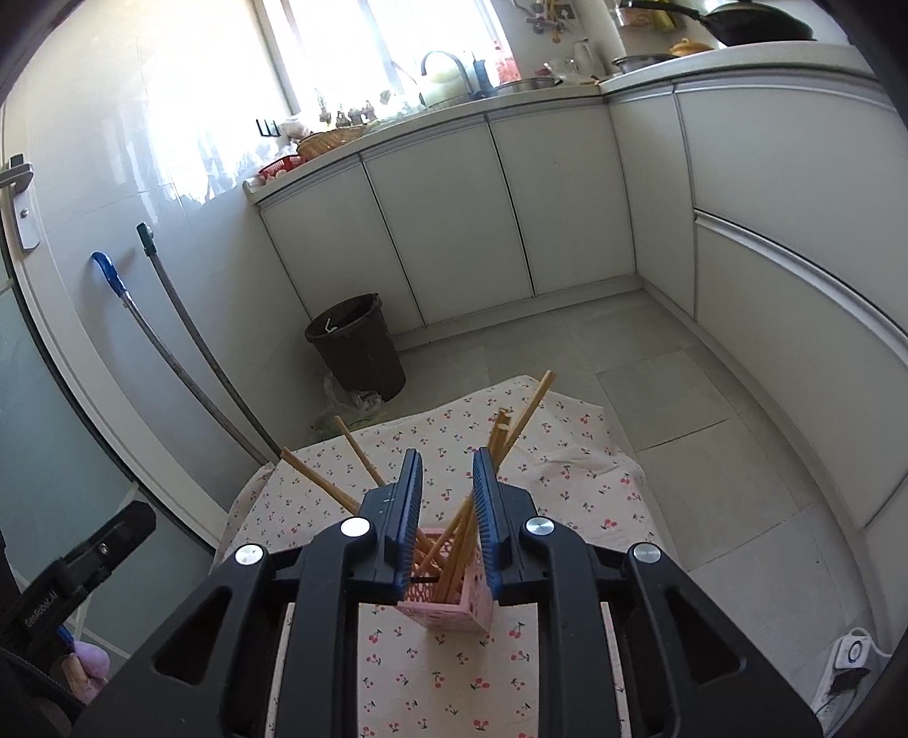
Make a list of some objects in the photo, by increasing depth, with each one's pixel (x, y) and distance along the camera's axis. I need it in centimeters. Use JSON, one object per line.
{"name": "pink plastic basket", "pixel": [473, 611], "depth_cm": 24.3}
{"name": "wooden chopstick", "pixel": [424, 544], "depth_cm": 28.5}
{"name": "metal pot", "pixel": [536, 83], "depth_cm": 87.3}
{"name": "wicker basket", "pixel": [314, 145], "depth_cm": 95.5}
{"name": "black trash can", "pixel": [352, 337], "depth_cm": 96.1}
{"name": "red plastic basket", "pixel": [288, 163], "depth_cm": 97.9}
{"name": "clear plastic bag", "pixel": [357, 410], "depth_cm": 101.2}
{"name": "clear plastic bag", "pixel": [294, 128], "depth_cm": 121.2}

